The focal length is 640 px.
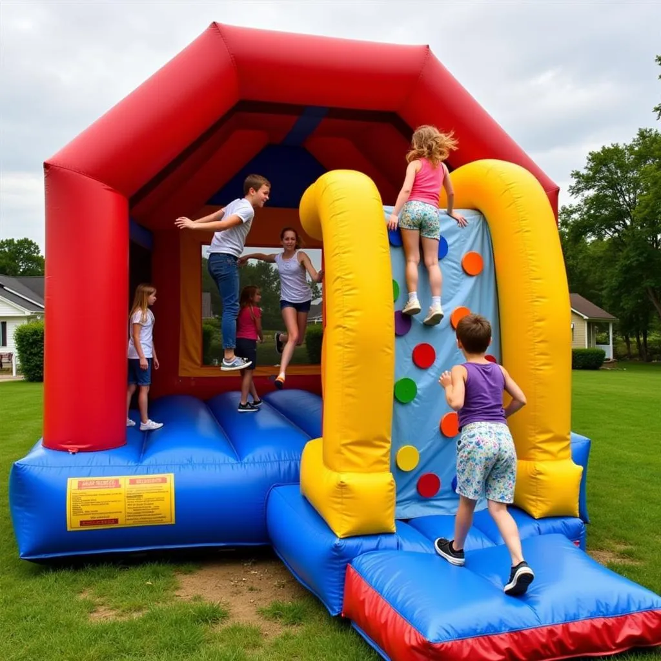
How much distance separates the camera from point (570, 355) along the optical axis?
3.64m

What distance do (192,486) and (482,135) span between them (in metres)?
3.16

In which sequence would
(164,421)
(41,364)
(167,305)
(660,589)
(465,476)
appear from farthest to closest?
(41,364) > (167,305) > (164,421) > (660,589) > (465,476)

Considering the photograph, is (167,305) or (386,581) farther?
(167,305)

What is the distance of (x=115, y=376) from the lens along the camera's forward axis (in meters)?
3.90

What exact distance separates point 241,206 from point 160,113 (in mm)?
781

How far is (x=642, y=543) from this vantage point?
4.06m

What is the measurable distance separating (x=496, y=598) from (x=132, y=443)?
8.48 ft

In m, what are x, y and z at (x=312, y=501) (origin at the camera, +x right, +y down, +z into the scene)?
(-0.10, 0.89, 3.36)

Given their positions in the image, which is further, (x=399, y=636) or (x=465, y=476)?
(x=465, y=476)

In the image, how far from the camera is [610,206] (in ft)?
109

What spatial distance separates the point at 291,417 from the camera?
17.1 feet

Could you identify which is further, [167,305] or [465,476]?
[167,305]

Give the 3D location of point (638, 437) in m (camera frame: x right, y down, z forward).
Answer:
(3.84, 1.34, 7.98)

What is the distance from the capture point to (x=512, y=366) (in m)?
3.59

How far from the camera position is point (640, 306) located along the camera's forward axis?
107 ft

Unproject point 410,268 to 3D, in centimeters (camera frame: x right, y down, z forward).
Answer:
(45, -34, 355)

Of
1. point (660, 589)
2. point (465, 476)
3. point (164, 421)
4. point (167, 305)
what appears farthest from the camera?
point (167, 305)

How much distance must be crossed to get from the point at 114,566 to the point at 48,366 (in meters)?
1.23

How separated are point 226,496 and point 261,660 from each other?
1.27m

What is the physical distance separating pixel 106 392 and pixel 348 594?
6.36 feet

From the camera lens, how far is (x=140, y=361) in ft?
15.2

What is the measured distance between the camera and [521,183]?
3.71 meters
